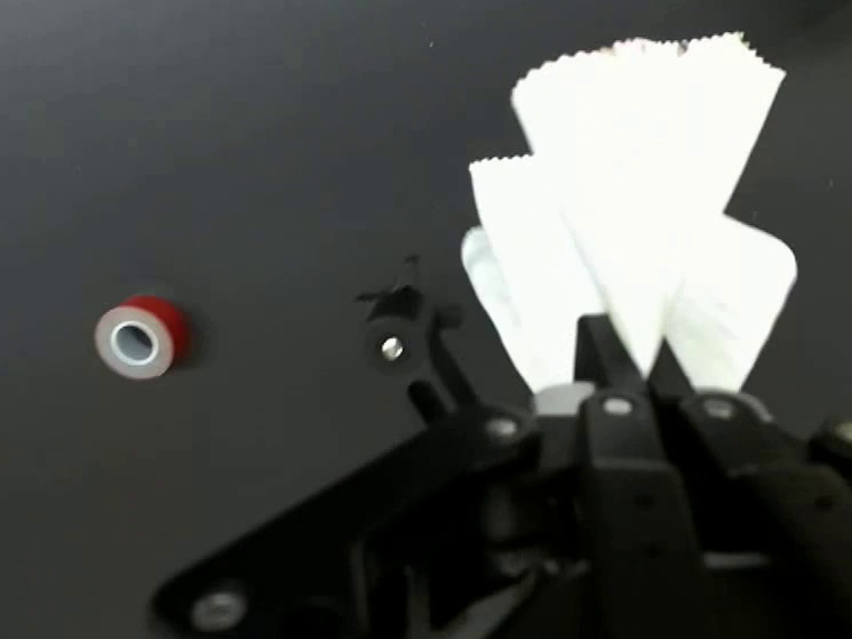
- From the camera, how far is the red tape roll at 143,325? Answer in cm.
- 53.9 centimeters
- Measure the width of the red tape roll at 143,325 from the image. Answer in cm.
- 6.0 centimeters
